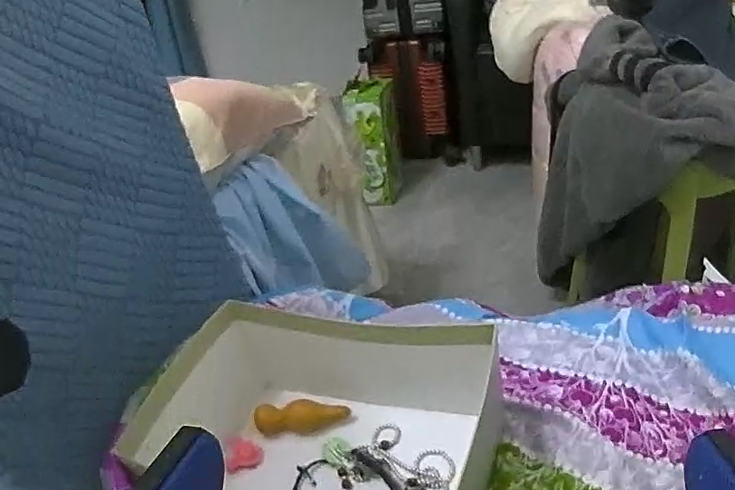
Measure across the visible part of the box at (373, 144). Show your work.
Real span ≈ 36.9 cm
Edge pixels: (366, 80), (380, 204)
Apparent span = √((380 - 366)² + (204 - 80)²) = 125 px
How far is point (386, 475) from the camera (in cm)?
39.2
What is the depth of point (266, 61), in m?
2.301
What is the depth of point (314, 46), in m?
2.243
